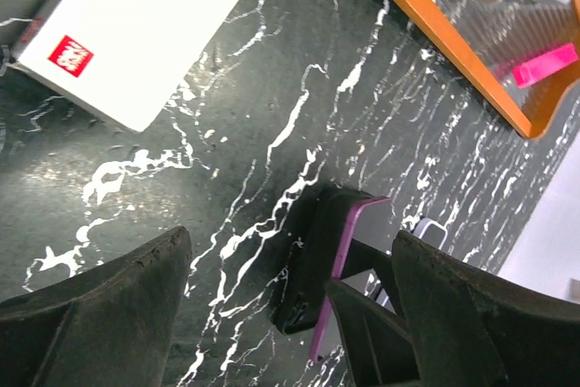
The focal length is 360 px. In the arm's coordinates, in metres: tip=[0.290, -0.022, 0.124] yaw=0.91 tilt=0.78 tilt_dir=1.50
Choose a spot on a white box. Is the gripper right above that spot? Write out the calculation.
White box: pixel (112, 42)
Spot straight below the gripper: (180, 156)
Error right in the picture ≈ -0.035 m
Error up in the picture ≈ 0.069 m
Picture right, in the arm's axes = (cos(yaw), sin(yaw)) = (cos(0.91), sin(0.91)) = (0.614, 0.790)
Picture up, in the arm's axes = (-sin(yaw), cos(yaw)) = (-0.790, 0.614)
Move = error right × picture right + error up × picture up = -0.035 × (0.614, 0.790) + 0.069 × (-0.790, 0.614) = (-0.076, 0.015) m
Goal = tip + move = (0.290, -0.022) + (-0.076, 0.015) = (0.214, -0.007) m
Distance to move = √((-0.076)² + 0.015²) = 0.077 m
Lined up (within 0.02 m)? 0.077 ≥ 0.02, so no
